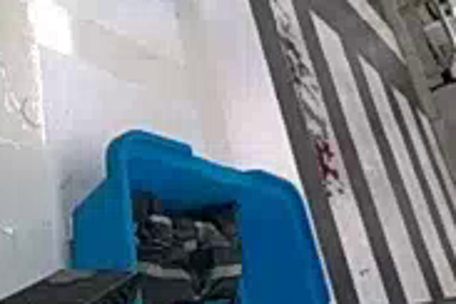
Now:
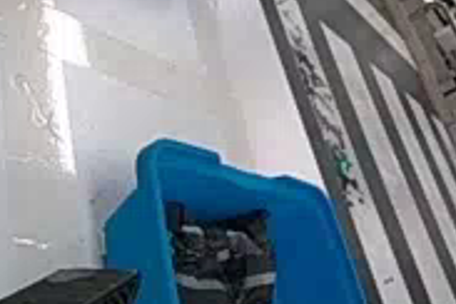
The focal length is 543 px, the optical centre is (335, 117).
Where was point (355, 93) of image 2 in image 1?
[341, 84]
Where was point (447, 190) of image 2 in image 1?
[427, 185]
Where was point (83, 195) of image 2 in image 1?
[53, 181]
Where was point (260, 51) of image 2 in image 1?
[243, 41]
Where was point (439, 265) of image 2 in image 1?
[415, 258]
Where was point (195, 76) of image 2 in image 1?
[175, 64]
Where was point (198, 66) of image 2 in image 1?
[178, 54]
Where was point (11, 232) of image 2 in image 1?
out of view
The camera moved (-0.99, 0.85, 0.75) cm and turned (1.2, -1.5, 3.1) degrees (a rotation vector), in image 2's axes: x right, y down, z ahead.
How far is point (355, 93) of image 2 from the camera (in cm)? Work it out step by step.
Same point in image 1: (341, 84)
Lens distortion: small
With the camera's turn undone = (341, 84) rotated by (-1.2, 1.5, -3.1) degrees = (354, 95)
Parallax in y = 95 − 93 = 2 px, too small to triangulate
Depth by eye ≈ 401.0 cm
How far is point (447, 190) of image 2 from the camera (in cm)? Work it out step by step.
Same point in image 1: (427, 185)
Lens distortion: small
With the camera's turn undone = (427, 185) rotated by (-1.2, 1.5, -3.1) degrees = (446, 191)
Parallax in x = 446 − 447 = -1 px, too small to triangulate
Depth by eye ≈ 520.0 cm
